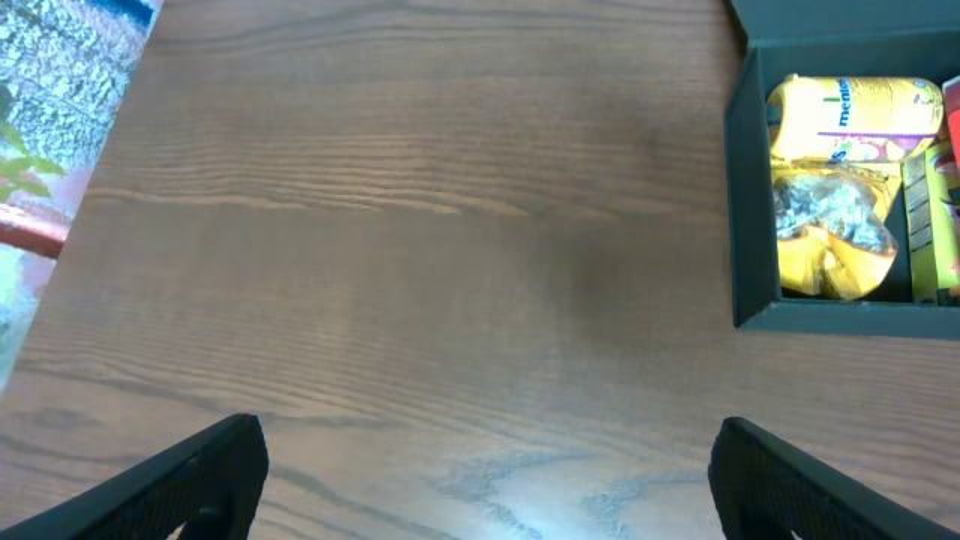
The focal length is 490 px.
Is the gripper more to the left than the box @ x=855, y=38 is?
yes
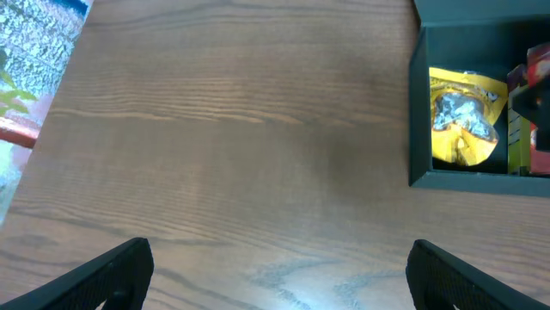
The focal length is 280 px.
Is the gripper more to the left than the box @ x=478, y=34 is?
yes
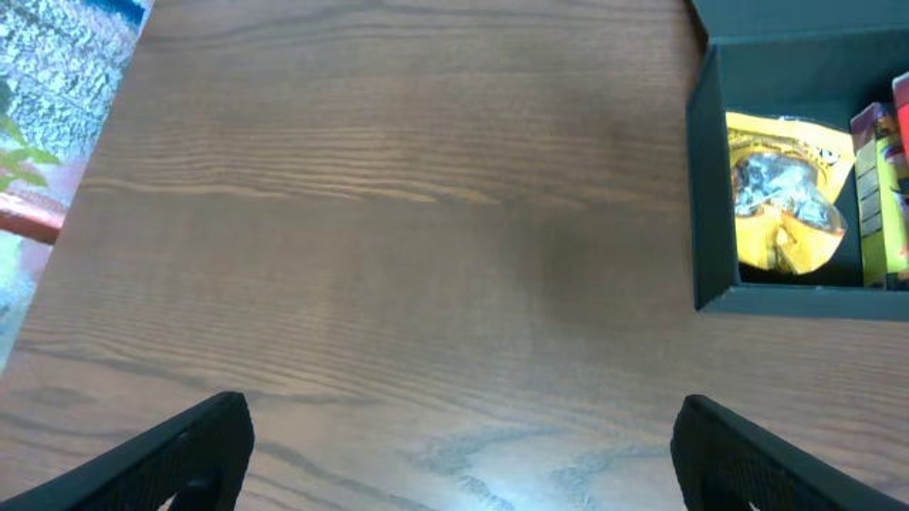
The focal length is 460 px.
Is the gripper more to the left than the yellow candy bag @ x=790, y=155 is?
yes
